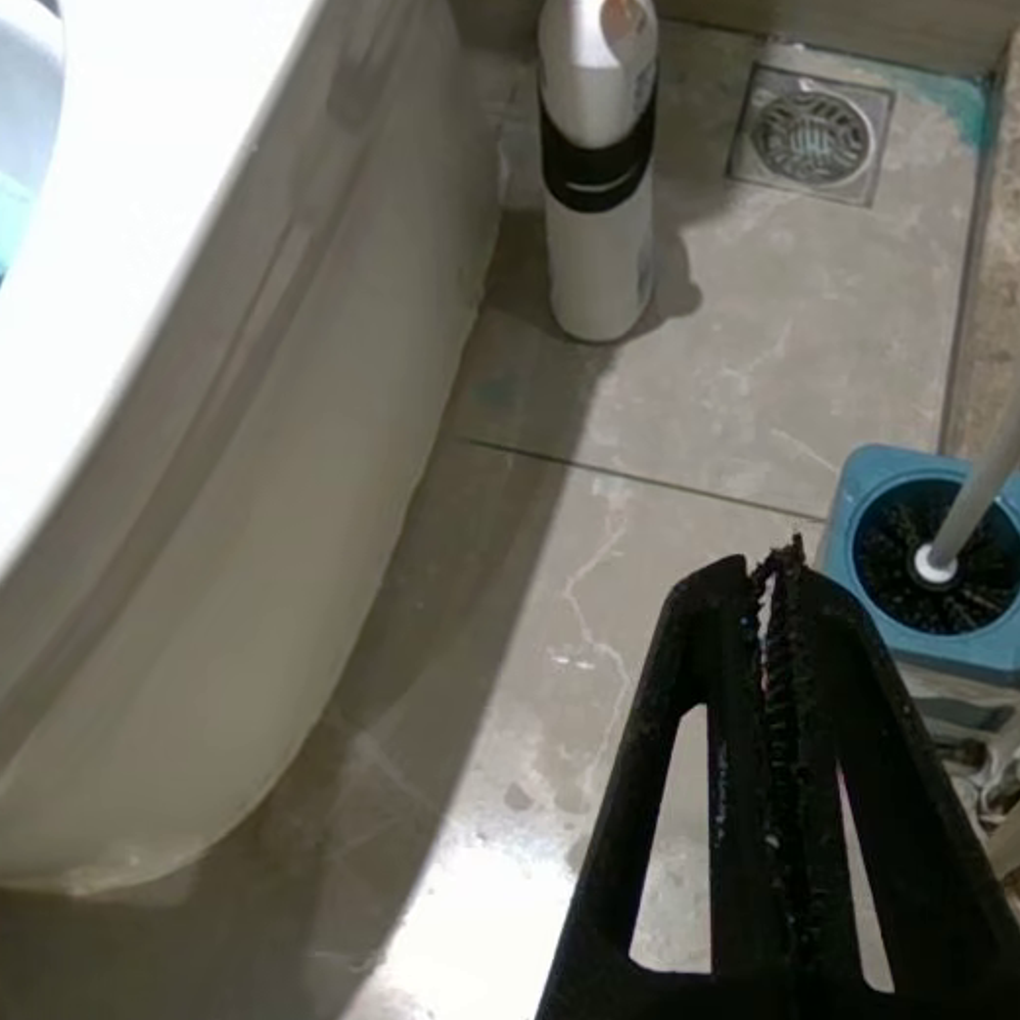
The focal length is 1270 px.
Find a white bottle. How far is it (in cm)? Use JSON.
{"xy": [598, 12], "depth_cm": 56.7}
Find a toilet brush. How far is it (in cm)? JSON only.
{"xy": [936, 547], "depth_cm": 55.0}
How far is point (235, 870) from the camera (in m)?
0.676
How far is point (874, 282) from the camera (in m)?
0.811
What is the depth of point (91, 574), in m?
0.346
